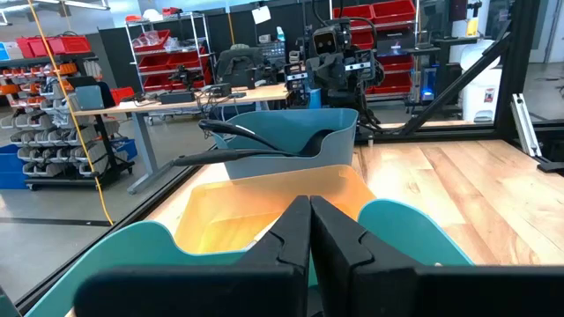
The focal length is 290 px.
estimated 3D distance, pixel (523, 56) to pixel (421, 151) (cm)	28.8
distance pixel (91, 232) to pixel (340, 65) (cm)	218.0
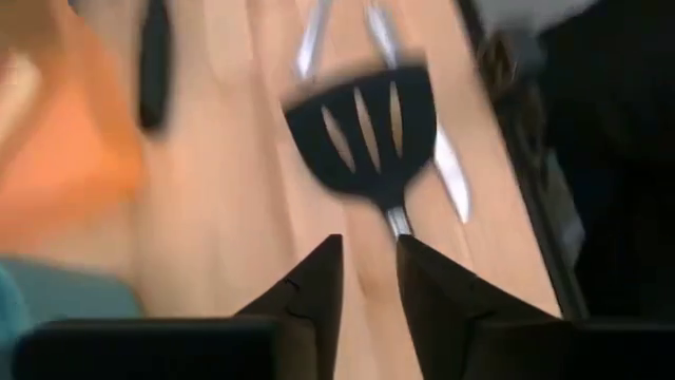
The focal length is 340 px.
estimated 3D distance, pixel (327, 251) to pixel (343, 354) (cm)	20.7
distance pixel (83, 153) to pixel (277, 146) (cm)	17.5
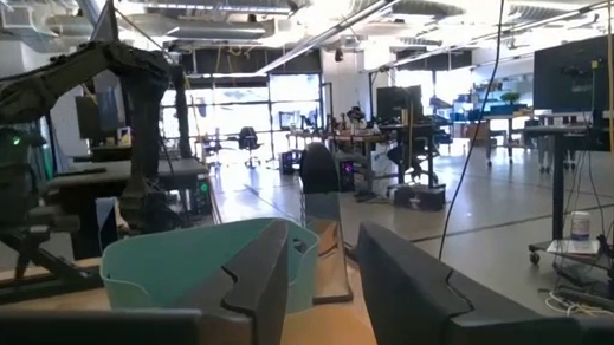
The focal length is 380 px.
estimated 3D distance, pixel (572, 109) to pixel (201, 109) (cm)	415.6
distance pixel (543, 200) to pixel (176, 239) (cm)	464.6
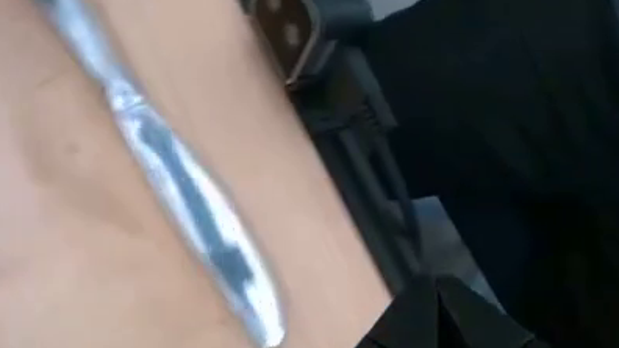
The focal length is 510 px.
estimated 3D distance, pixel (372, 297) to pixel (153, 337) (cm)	8.3
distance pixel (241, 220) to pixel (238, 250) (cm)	1.2
